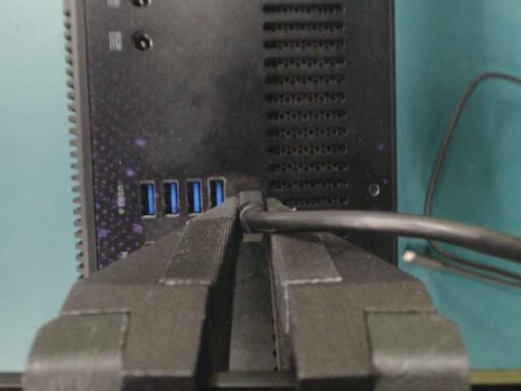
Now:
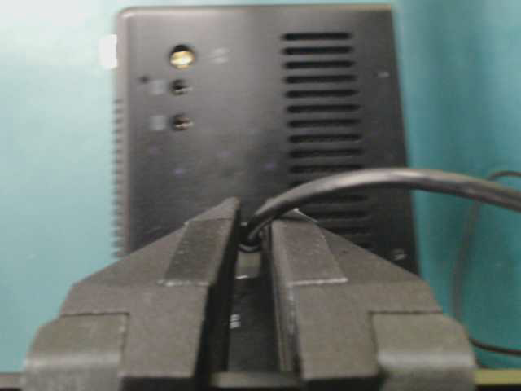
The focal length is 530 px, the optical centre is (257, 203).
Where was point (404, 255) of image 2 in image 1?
[380, 190]
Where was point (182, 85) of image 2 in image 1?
out of view
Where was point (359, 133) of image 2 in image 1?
[341, 56]
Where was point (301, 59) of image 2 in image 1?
out of view
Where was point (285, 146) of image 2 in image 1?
[259, 71]
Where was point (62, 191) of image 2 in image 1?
[18, 87]
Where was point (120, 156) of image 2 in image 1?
[75, 81]
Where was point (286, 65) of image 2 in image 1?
out of view
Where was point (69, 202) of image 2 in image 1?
[27, 99]
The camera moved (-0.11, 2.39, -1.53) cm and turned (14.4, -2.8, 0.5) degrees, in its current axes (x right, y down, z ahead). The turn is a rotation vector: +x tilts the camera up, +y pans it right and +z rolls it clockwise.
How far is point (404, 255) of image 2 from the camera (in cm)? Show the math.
Same point in image 1: (380, 190)
Lens distortion: small
Without the rotation = (380, 190) rotated by (-14.4, 2.8, -0.5) degrees = (412, 325)
Disparity in y = 325 − 255 = 70 px
Pixels from centre = 325 − 203 = 122 px
Depth = (focal length × move down − pixels from centre × move ahead) / disparity = (530 × 2.39 − 122 × (-1.53)) / 70 = (1266.7 − (-186.66)) / 70 = 1453.36 / 70 = 20.8 cm
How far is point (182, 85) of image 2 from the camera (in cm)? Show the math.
Same point in image 1: out of view, so can't triangulate
Depth by eye ≈ 21.2 cm
